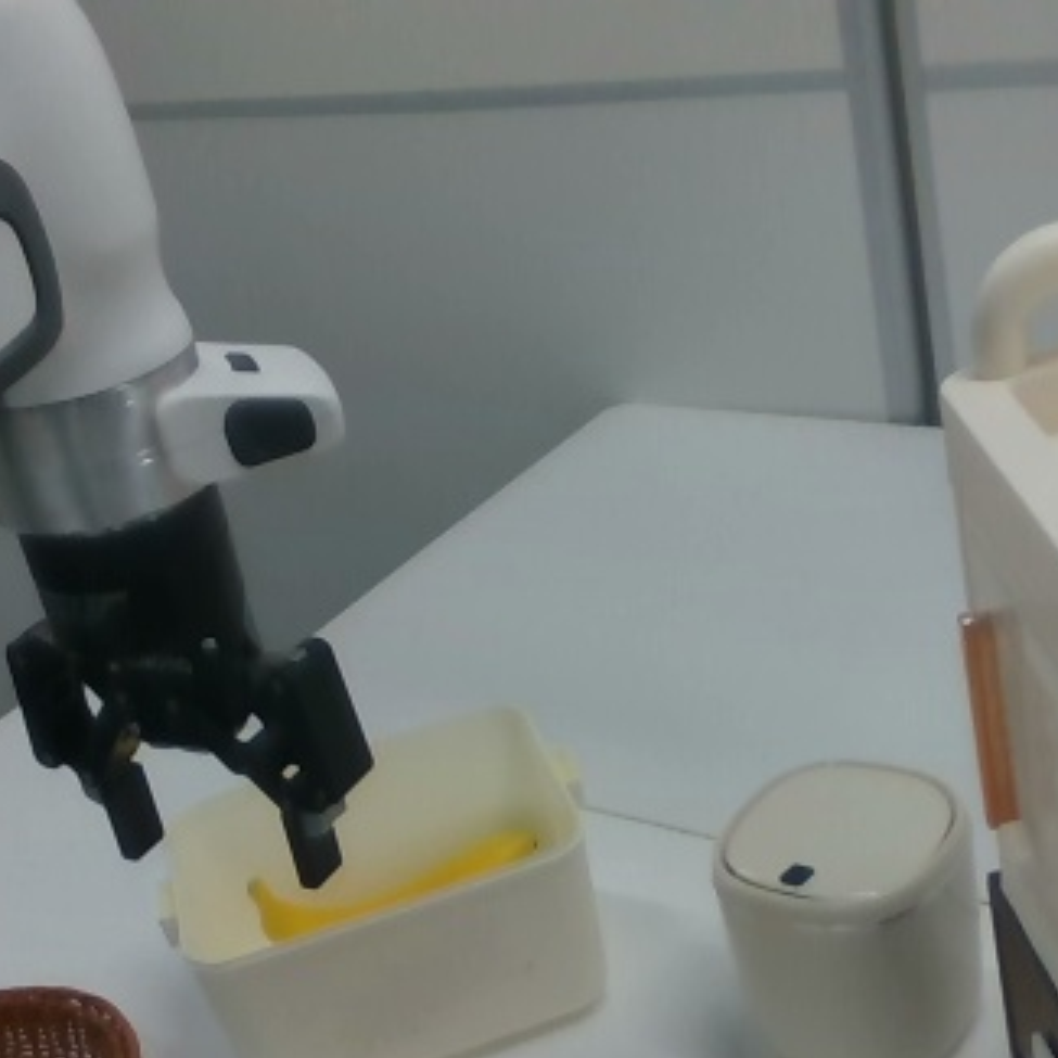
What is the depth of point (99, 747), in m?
0.784
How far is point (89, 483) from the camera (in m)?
0.679
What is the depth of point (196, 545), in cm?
71.6
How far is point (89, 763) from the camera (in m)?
0.800
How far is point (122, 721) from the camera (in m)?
0.765
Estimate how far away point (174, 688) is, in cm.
74.7
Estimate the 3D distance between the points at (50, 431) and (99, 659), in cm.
9.3
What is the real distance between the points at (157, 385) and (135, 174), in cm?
7.0
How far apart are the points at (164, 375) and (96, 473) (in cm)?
4.1
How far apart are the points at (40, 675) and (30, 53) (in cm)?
25.3
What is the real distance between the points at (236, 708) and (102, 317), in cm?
15.7
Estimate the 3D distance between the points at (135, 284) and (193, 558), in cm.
10.0
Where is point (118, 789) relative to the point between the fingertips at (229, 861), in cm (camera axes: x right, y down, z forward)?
-4.6, -2.9, 0.0
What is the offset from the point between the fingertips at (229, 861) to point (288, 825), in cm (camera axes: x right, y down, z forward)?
3.0, -1.6, -4.6
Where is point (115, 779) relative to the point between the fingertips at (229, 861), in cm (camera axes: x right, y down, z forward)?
-4.7, -3.3, -0.1
